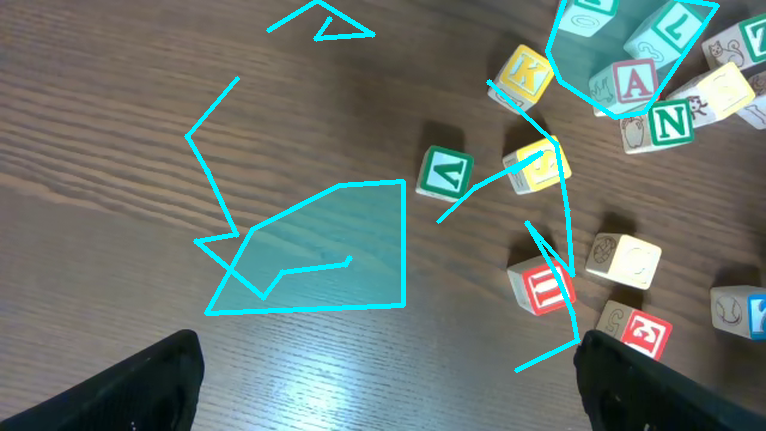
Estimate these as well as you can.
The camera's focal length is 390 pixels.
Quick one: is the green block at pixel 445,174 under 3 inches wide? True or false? True
